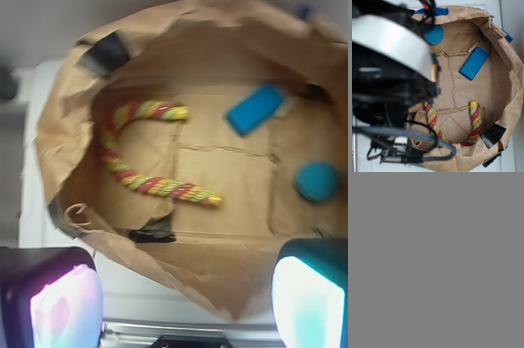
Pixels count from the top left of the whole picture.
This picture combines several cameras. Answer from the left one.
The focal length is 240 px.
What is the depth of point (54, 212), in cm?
13.5
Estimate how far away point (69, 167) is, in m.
0.145
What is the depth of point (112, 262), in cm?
24.5
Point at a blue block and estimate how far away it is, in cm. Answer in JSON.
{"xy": [255, 108], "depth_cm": 24.5}
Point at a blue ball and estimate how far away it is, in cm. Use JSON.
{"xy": [318, 182], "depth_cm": 22.5}
